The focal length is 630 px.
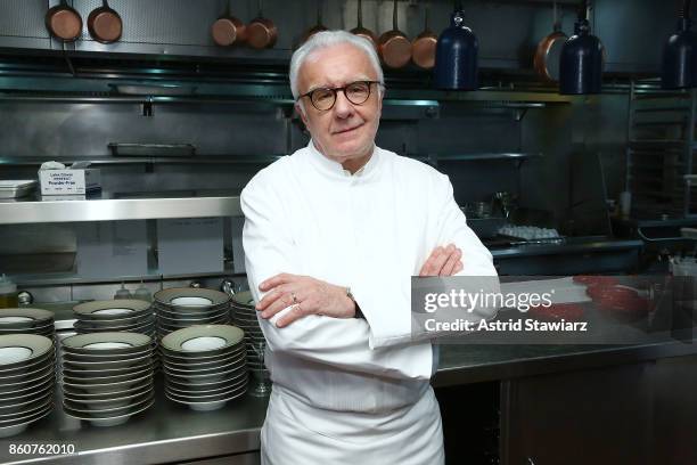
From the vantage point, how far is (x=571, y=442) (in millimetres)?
2043

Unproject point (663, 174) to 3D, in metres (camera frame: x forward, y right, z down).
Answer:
(5.11, 2.54, -0.46)

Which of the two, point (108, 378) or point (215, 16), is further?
point (215, 16)

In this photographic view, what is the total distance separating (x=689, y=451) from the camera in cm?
221

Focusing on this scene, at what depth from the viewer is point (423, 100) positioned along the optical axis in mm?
4551

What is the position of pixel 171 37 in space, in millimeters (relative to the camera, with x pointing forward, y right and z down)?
(3463, -968, -1067)

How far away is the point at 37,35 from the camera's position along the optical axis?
3213 millimetres

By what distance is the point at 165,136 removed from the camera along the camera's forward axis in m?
4.46

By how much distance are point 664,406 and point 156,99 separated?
332 cm

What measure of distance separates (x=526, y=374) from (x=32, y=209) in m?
1.50

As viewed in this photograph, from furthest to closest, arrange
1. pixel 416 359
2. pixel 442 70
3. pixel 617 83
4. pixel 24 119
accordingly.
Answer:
1. pixel 617 83
2. pixel 24 119
3. pixel 442 70
4. pixel 416 359

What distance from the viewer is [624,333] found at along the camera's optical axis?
211 cm

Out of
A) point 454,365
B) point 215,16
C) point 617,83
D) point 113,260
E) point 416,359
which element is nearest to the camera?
point 416,359

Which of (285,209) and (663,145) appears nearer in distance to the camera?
(285,209)

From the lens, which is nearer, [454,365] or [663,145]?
[454,365]

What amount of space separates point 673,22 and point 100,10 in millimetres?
3843

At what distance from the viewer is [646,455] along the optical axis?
2145 millimetres

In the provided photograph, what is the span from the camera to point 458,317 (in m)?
1.51

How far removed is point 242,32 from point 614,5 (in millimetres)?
2595

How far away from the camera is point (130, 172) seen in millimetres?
4379

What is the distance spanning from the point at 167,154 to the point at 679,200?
12.6 feet

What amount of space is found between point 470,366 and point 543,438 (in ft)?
1.29

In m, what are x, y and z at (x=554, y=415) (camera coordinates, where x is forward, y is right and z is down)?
(2.01, 0.65, 0.58)
